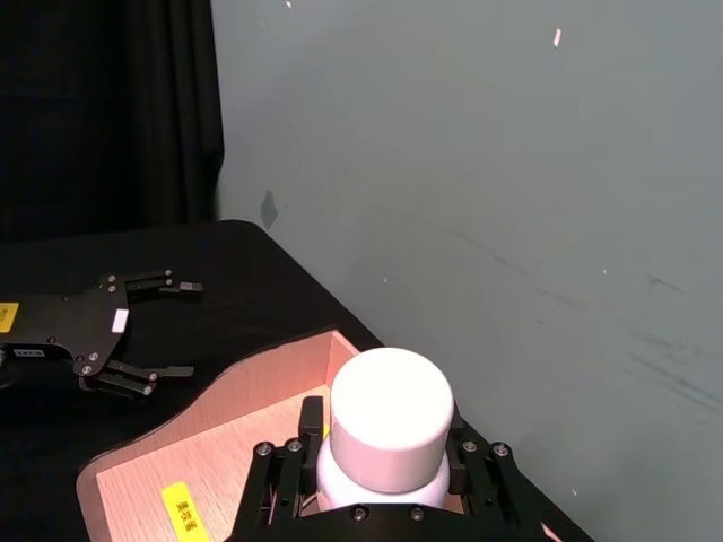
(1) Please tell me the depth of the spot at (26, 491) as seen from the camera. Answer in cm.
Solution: 34.4
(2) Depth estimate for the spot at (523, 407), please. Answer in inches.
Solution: 16.6
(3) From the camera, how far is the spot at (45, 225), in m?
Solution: 0.836
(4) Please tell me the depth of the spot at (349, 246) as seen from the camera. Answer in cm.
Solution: 61.7
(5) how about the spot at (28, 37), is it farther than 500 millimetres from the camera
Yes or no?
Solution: yes
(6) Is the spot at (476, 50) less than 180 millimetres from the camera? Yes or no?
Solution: no
